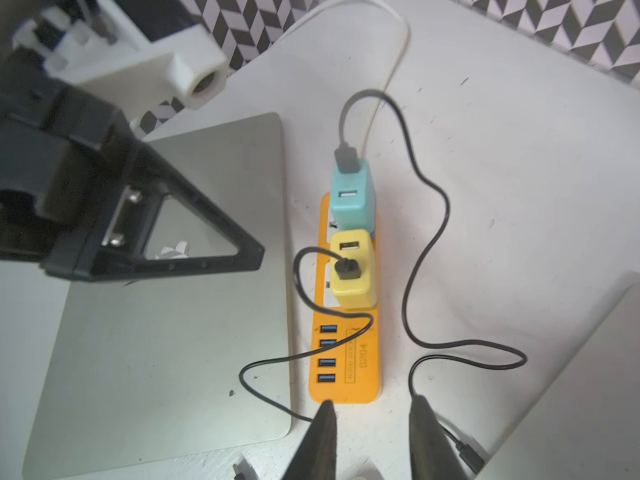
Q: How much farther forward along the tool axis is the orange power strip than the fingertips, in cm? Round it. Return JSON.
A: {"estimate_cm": 7}
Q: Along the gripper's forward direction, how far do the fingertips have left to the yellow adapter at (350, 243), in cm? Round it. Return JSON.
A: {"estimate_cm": 10}
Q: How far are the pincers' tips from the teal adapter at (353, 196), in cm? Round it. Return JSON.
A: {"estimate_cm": 12}
